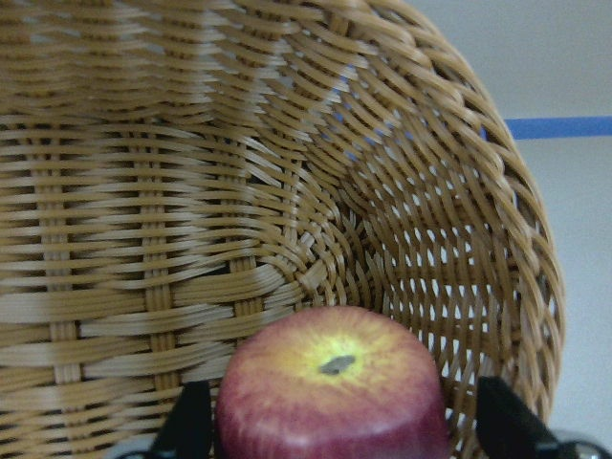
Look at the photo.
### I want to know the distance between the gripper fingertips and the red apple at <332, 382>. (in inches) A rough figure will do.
~1 in

